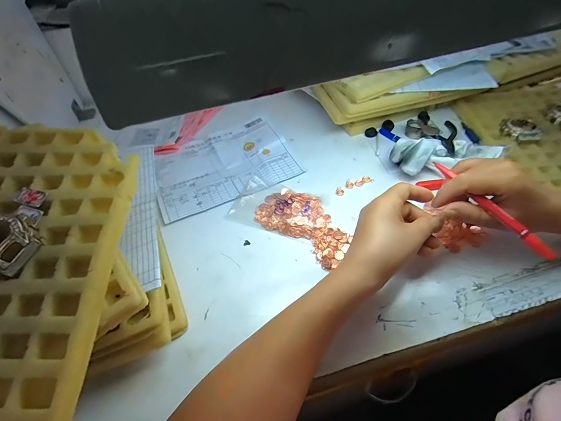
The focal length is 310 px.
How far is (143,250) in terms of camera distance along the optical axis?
0.29m

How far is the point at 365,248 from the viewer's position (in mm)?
260

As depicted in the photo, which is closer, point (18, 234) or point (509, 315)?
point (18, 234)

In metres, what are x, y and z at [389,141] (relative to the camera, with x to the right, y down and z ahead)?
(0.171, -0.108, 0.482)

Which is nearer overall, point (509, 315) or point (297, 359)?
point (297, 359)

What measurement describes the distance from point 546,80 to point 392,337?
578 millimetres

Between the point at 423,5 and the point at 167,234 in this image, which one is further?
the point at 167,234

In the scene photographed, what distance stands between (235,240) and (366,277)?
0.18 meters

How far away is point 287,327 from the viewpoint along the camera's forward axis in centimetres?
24.6

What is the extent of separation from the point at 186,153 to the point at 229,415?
0.38 m

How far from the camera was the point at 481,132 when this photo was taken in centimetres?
47.0

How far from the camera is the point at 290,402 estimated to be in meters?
0.21

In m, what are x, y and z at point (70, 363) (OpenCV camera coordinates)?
(-0.131, 0.095, 0.192)

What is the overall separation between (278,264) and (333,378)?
0.13 m

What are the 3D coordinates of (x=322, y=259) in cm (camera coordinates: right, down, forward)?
(4.7, 5.6, 35.0)

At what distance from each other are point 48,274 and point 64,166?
0.10m

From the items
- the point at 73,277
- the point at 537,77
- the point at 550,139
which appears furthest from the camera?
the point at 537,77

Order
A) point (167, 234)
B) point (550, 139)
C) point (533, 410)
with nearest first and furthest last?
point (533, 410), point (167, 234), point (550, 139)

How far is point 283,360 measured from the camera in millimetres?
227

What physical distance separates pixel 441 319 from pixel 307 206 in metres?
0.19

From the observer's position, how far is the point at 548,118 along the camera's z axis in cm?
47.0

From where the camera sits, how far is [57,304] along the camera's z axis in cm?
20.9

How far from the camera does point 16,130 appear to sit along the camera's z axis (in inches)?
11.58
